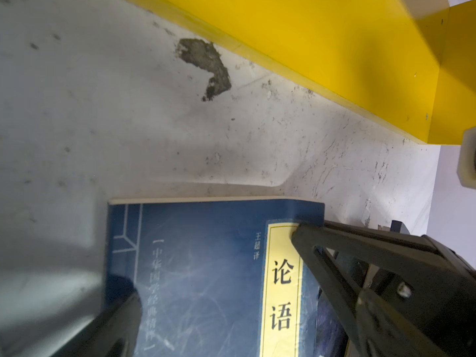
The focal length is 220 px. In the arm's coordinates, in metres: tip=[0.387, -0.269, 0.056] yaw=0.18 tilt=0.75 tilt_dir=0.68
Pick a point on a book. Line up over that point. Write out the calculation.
Book: at (206, 256)
Where the gripper would land: (209, 271)
Gap right in the image ≈ -0.001 m
Gap up in the image ≈ 0.008 m
Image right, in the arm's axes = (cos(yaw), sin(yaw)) = (cos(0.18), sin(0.18)) = (0.984, 0.179)
Image up, in the arm's axes = (-sin(yaw), cos(yaw)) = (-0.179, 0.984)
Move = gap right × image right + gap up × image up = -0.001 × (0.984, 0.179) + 0.008 × (-0.179, 0.984) = (-0.002, 0.008) m
Target = tip + move = (0.387, -0.269) + (-0.002, 0.008) = (0.385, -0.261) m
Length of the move = √((-0.002)² + 0.008²) = 0.008 m
Lined up to begin with (within 0.02 m)? 0.008 < 0.02, so yes
